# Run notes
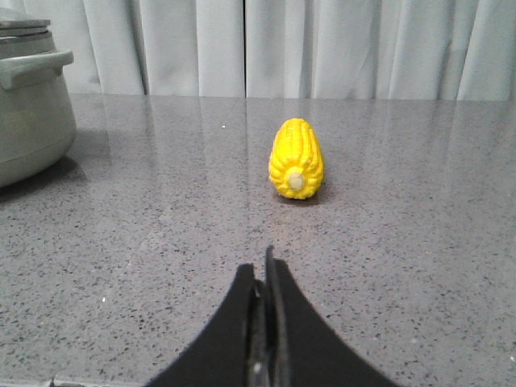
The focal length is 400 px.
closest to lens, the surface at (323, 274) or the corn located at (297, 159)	the surface at (323, 274)
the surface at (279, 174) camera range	34.3 cm
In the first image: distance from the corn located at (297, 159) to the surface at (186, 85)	49.4 cm
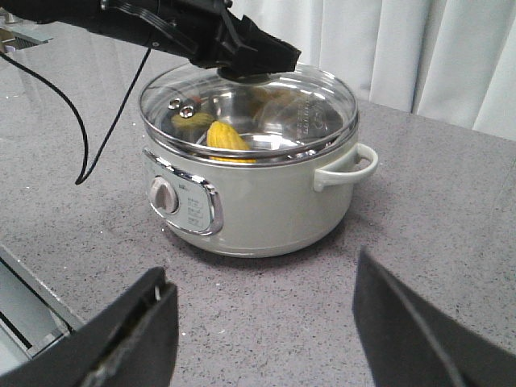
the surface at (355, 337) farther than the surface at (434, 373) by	29.7 cm
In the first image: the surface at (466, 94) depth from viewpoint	71.8 cm
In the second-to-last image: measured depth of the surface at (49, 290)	25.2 cm
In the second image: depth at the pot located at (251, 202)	37.1 cm
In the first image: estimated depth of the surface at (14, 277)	26.4 cm
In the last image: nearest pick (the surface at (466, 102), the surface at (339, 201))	the surface at (339, 201)
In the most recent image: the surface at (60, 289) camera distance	41.1 cm
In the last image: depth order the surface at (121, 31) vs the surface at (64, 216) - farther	the surface at (64, 216)
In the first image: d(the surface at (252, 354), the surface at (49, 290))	22.4 cm
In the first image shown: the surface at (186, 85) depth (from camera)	76.9 cm
